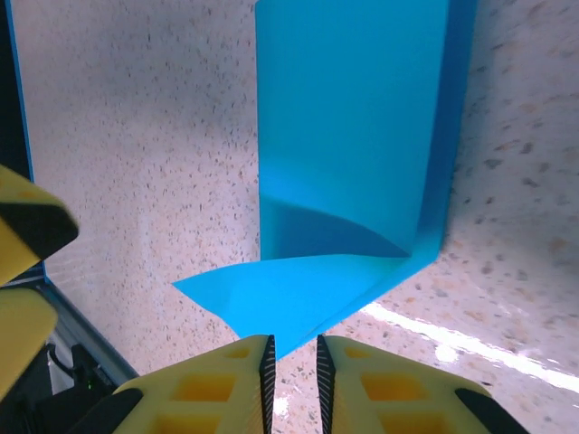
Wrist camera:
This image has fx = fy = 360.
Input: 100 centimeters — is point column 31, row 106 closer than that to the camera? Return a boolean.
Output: true
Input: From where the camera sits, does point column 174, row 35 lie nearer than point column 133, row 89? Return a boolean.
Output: true
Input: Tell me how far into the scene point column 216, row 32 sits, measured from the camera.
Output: 19.2 centimeters
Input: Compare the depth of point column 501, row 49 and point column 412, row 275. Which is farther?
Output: point column 412, row 275
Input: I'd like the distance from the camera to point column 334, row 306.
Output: 14.7 centimeters
